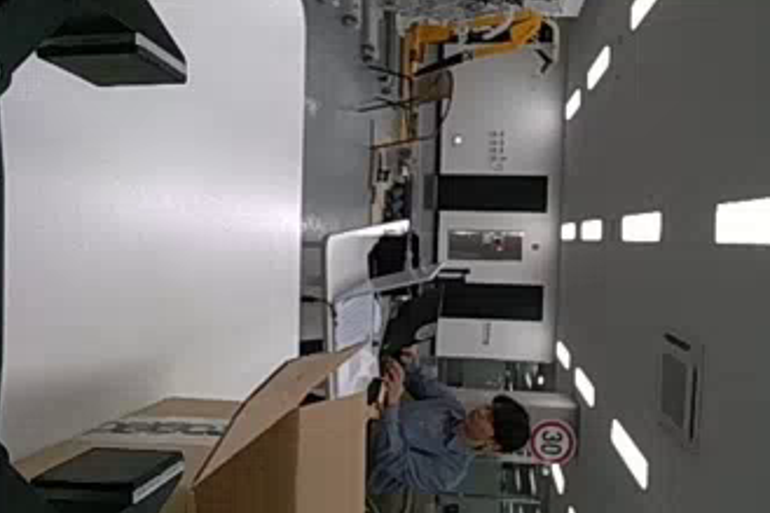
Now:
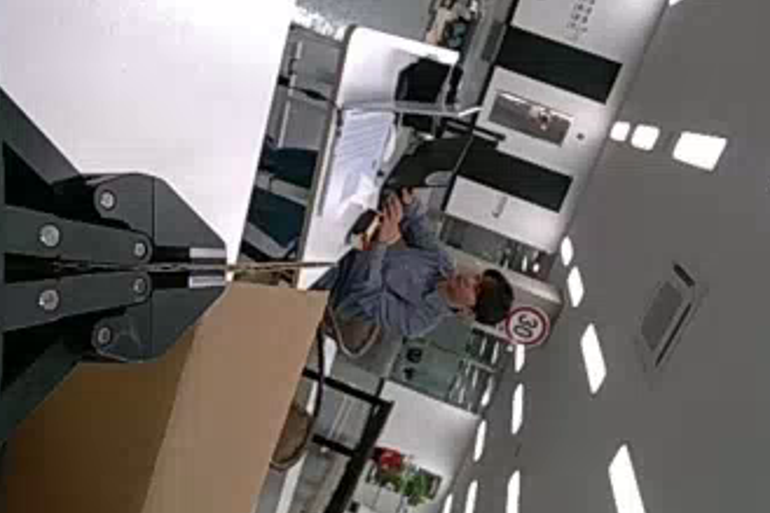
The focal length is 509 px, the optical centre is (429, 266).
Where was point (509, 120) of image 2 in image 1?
[467, 253]
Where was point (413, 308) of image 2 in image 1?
[439, 459]
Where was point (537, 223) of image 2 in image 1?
[526, 338]
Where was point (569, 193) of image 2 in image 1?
[545, 300]
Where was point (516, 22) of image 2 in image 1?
[444, 170]
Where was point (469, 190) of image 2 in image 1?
[453, 328]
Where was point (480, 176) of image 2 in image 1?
[459, 311]
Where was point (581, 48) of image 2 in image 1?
[507, 173]
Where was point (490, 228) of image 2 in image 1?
[484, 356]
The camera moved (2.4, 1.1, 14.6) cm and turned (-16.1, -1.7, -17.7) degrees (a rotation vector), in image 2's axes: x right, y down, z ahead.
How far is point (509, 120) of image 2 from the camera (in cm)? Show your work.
In image 1: (467, 253)
Lens distortion: small
With the camera's turn undone = (467, 253) rotated by (16.1, 1.7, 17.7) degrees = (509, 123)
Shift in y = 123 - 120 = 3 px, too small to triangulate
Depth by eye ≈ 812.4 cm
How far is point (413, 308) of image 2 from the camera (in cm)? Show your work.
In image 1: (439, 459)
Lens distortion: small
With the camera's turn undone = (439, 459) rotated by (16.1, 1.7, 17.7) degrees = (419, 306)
Shift in x = 419 - 413 = 6 px, too small to triangulate
Depth by eye ≈ 200.2 cm
